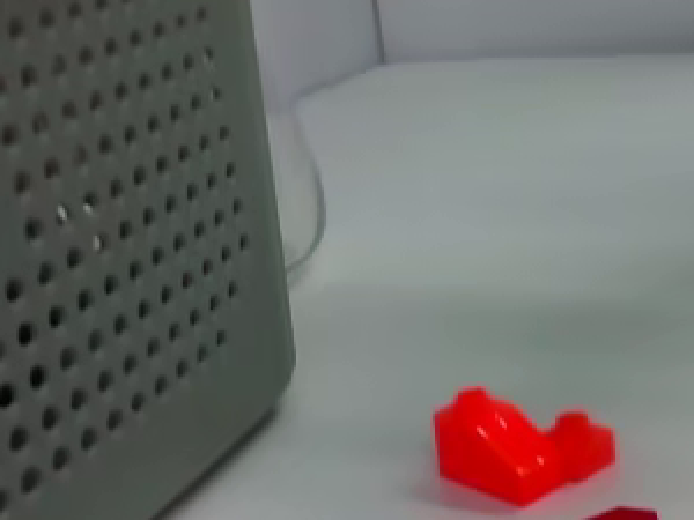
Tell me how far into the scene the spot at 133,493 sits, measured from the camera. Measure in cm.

35

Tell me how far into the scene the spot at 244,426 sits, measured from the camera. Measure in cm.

40

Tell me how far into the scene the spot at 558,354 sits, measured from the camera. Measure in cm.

44

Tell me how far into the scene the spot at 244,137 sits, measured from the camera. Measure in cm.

39

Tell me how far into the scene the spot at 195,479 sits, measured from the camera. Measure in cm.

37

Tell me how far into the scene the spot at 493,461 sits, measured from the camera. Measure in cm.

35

